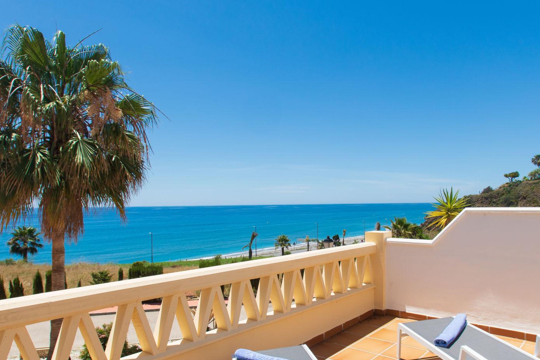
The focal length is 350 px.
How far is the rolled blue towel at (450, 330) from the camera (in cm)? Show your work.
Edges: (465, 314), (437, 346)
Real size ≈ 38.4 cm
Size in the image = sqrt((465 - 437)^2 + (346 - 314)^2) = 43 px
Depth = focal length * real size / size in the image = 350 * 38.4 / 43 = 312.6 cm
